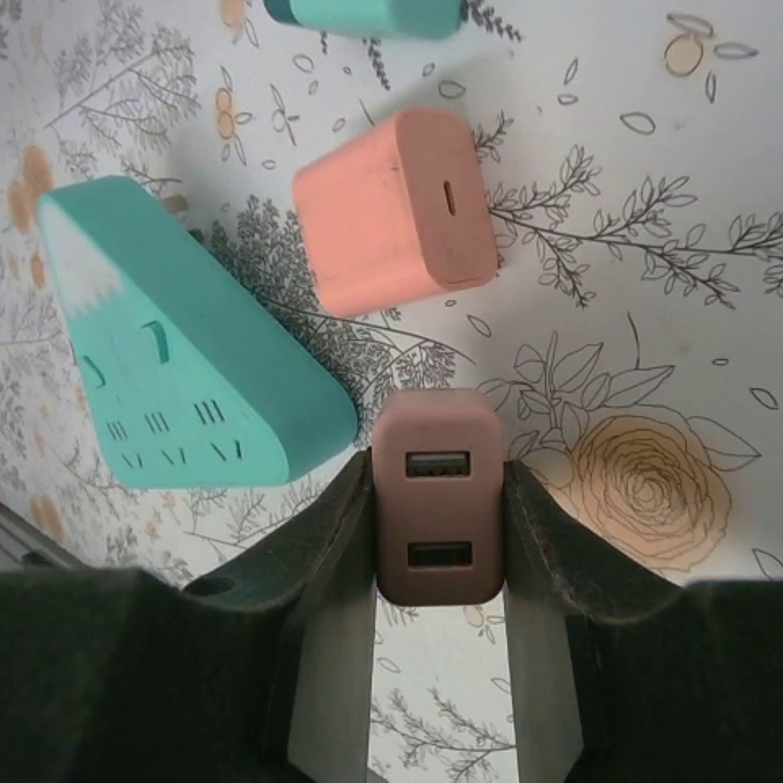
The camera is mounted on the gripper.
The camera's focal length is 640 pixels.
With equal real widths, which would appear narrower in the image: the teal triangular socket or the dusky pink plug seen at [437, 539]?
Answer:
the teal triangular socket
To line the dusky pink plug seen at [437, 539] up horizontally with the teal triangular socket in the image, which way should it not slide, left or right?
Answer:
right
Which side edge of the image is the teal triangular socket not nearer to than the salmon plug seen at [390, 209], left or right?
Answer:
right
